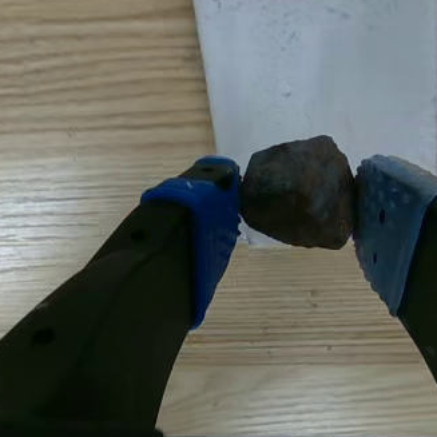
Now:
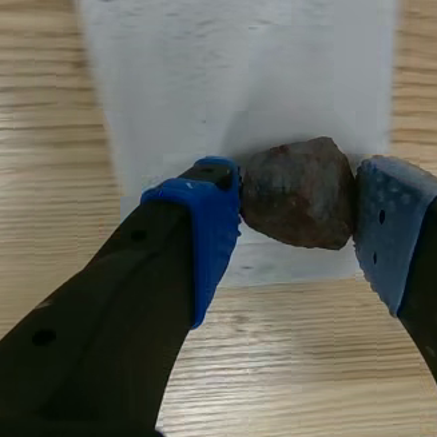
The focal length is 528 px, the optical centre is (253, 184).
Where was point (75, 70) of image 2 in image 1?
[187, 63]
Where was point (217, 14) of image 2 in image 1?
[297, 6]
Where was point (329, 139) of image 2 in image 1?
moved
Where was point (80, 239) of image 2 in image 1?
hidden
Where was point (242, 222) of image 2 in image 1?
on the gripper
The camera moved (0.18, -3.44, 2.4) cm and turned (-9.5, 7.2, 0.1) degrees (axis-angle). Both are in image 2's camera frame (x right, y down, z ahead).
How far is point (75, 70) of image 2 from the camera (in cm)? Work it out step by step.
Same point in image 1: (187, 63)
Lens distortion: small
Corrected for the turn = (187, 63) rotated by (9.5, -7.2, -0.1) degrees = (112, -38)
Parallax in y = -38 - 70 = -108 px
Pixels from centre = -38 - 184 = -222 px
Depth = (focal length * move down - pixels from centre * move ahead) / parallax = (528 * (-3.44) - (-222) * 2.4) / (-108) = (-1816.32 - (-532.8)) / (-108) = -1283.52 / (-108) = 11.9 cm
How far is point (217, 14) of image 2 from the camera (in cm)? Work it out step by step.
Same point in image 1: (297, 6)
Lens distortion: small
Corrected for the turn = (297, 6) rotated by (9.5, -7.2, -0.1) degrees = (231, -98)
Parallax in y = -98 - 14 = -112 px
Pixels from centre = -98 - 184 = -282 px
Depth = (focal length * move down - pixels from centre * move ahead) / parallax = (528 * (-3.44) - (-282) * 2.4) / (-112) = (-1816.32 - (-676.8)) / (-112) = -1139.52 / (-112) = 10.2 cm
